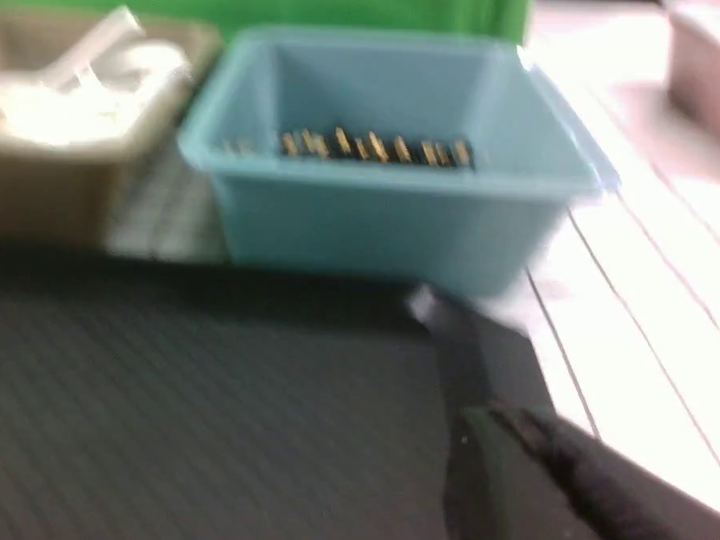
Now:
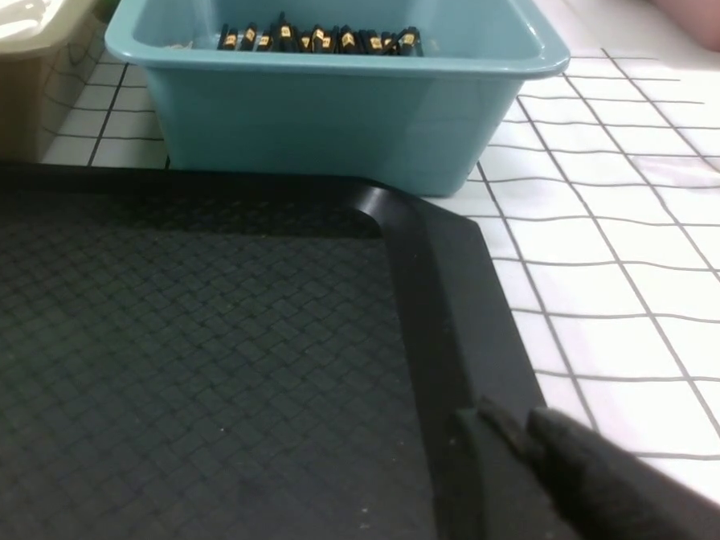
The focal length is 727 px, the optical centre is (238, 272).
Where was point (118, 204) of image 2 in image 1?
[175, 291]
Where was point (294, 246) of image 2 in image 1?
[343, 341]
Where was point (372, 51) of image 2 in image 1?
[425, 162]
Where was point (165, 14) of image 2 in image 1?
[230, 119]
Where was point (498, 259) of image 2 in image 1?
[545, 363]
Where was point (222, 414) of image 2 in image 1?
[266, 501]
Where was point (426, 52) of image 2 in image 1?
[478, 165]
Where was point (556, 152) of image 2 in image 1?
[602, 260]
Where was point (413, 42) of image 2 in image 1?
[465, 154]
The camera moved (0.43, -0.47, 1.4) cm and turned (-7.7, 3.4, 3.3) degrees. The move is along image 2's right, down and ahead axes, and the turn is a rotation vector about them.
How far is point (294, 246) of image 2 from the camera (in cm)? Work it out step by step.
Match in image 1: (343, 341)
Lens distortion: small
With the camera's turn undone = (343, 341) rotated by (7.7, -3.4, -3.3) degrees = (300, 238)
Parallax in y = 238 − 246 = -8 px, too small to triangulate
Depth by eye ≈ 38.3 cm
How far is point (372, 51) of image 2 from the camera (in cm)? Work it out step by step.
Match in image 1: (425, 162)
Lens distortion: small
With the camera's turn undone = (425, 162) rotated by (7.7, -3.4, -3.3) degrees = (375, 52)
Parallax in x = 375 − 372 = 3 px, too small to triangulate
Depth by eye ≈ 55.8 cm
